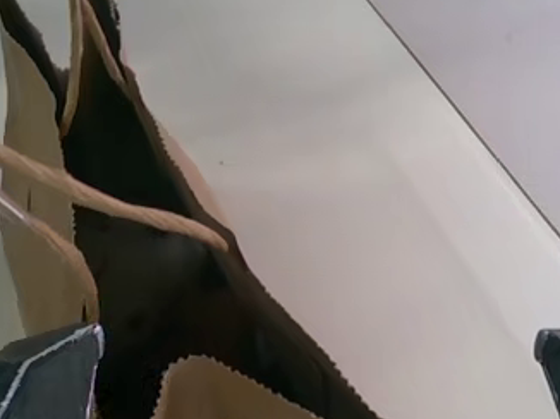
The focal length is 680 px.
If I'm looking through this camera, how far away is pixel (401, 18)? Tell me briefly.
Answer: Pixel (401, 18) lies at roughly 44.5 cm from the camera.
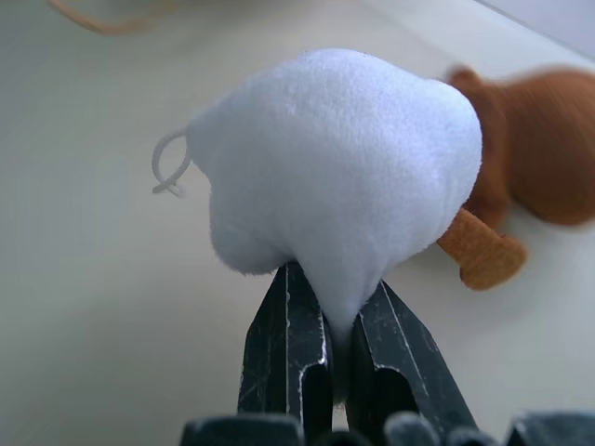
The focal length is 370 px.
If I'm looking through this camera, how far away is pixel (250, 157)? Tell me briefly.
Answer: Pixel (250, 157) lies at roughly 7.3 cm from the camera.
